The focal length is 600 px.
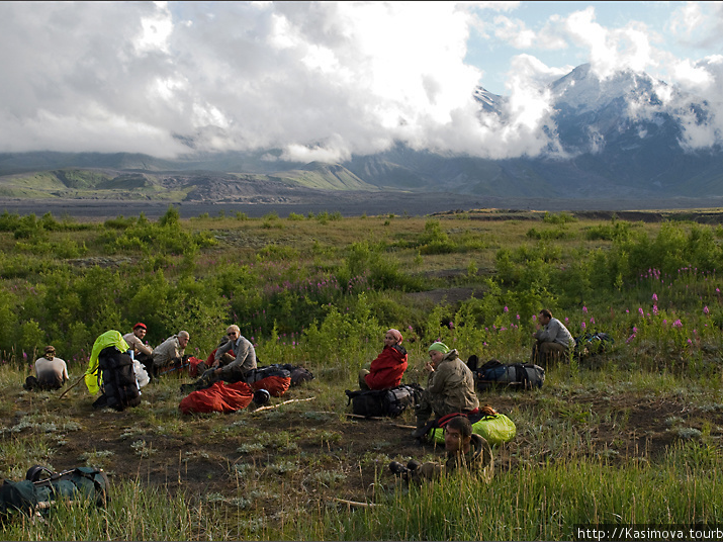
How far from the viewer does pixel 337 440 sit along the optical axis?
23.8 feet

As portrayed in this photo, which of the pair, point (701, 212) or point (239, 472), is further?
point (701, 212)

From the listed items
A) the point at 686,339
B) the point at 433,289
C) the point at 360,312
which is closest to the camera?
the point at 686,339

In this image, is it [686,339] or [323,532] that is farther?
[686,339]

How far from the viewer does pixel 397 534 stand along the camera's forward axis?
463 cm

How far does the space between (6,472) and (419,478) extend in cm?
433

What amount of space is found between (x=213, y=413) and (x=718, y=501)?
244 inches

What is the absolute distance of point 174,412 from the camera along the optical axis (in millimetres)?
8669

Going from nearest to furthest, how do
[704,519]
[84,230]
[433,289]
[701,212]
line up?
[704,519] → [433,289] → [84,230] → [701,212]

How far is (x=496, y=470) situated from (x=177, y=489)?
312 cm

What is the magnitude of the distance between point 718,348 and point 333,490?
8050 mm

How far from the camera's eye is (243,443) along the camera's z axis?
7.24 meters

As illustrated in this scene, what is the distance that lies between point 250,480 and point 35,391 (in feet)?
19.2

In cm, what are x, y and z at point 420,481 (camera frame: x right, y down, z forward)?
(53, 192, 543)

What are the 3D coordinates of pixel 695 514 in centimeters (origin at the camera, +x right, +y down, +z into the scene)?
(254, 185, 452)

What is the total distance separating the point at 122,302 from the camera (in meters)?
17.1

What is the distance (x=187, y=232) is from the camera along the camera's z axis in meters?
31.4

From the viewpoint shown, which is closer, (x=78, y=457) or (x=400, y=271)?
(x=78, y=457)

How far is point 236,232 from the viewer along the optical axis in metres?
34.1

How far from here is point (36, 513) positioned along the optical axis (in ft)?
15.5

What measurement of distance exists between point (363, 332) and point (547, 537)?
8.22 meters

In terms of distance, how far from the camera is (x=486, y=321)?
44.8 ft

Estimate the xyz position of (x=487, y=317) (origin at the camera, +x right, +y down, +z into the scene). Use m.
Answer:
(2.81, 1.02, 13.26)
